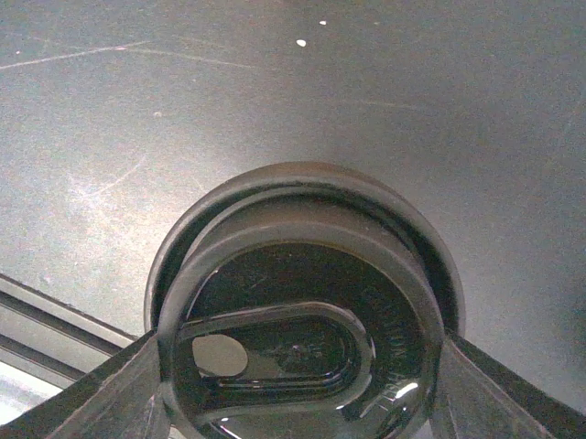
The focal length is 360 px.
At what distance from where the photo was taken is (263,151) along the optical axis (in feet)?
0.748

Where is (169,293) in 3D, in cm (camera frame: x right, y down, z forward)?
(-2.7, 1.7, 8.2)

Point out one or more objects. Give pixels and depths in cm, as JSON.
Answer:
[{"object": "glossy round-lidded cup", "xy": [302, 302], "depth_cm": 8.3}]

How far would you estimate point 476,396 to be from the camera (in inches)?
2.58

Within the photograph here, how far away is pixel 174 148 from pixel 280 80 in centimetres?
8.0

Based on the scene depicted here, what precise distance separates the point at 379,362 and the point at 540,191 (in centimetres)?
21.1

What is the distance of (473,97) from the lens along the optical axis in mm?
222

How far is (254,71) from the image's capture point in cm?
22.1

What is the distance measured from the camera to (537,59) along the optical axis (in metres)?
0.219

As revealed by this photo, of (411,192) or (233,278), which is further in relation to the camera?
(411,192)

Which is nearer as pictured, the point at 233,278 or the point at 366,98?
the point at 233,278

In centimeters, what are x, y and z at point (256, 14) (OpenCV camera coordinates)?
(-2.0, -12.5, 21.5)

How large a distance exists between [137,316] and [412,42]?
0.830ft

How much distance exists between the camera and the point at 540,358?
249 mm

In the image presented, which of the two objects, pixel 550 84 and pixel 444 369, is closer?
pixel 444 369

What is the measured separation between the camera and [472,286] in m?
0.242

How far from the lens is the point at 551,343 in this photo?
248mm

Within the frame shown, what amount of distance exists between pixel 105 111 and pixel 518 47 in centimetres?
26.0
